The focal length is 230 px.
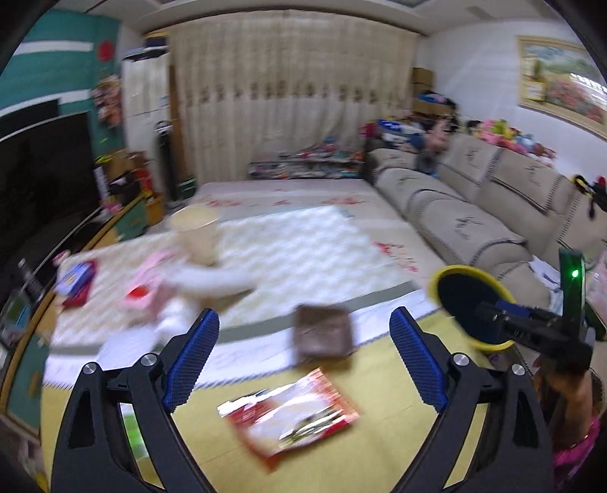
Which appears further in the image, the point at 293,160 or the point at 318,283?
the point at 293,160

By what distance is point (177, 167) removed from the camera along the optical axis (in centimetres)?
210.1

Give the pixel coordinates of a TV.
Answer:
(42, 167)

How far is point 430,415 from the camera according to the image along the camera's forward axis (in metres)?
0.167

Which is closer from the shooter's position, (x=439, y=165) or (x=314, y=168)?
(x=439, y=165)

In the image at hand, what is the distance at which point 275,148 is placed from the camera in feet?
8.681

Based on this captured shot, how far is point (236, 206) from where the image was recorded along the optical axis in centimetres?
181.4

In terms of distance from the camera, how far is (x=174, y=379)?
6.2cm

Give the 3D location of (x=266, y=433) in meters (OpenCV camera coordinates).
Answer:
(-0.029, 0.151, 0.147)

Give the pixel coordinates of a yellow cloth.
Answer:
[379,448]

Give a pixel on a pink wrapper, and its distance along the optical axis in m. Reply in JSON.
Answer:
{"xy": [146, 290], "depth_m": 0.250}

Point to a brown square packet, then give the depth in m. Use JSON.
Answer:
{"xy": [323, 338], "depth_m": 0.231}

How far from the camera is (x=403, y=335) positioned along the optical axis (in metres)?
0.094

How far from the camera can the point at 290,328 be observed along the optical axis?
268 millimetres

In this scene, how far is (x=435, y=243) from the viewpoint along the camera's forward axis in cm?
128.3

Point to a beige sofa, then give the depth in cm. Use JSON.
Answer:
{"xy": [455, 212], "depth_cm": 117.4}

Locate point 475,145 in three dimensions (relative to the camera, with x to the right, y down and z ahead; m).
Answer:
(1.515, -0.910, 1.453)

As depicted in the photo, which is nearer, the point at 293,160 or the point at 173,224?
the point at 173,224

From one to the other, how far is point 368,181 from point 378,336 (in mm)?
2355

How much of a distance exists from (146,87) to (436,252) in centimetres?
291.9

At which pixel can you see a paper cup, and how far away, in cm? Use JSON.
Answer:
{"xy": [195, 237], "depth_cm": 31.1}

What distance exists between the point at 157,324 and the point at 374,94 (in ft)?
9.982

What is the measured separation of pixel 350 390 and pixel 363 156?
2689 mm
